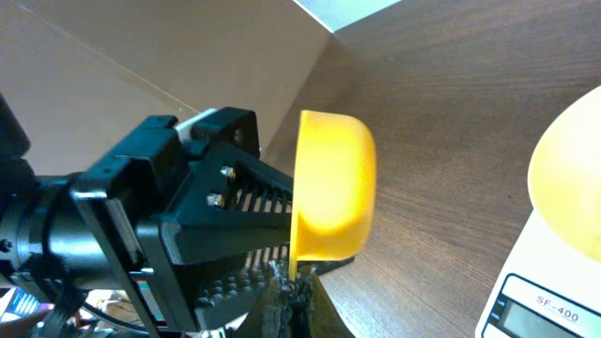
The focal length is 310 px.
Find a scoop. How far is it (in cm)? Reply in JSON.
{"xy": [333, 189], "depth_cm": 9.6}
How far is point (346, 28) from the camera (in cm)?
83.4
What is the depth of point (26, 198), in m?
0.137
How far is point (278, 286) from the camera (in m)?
0.076
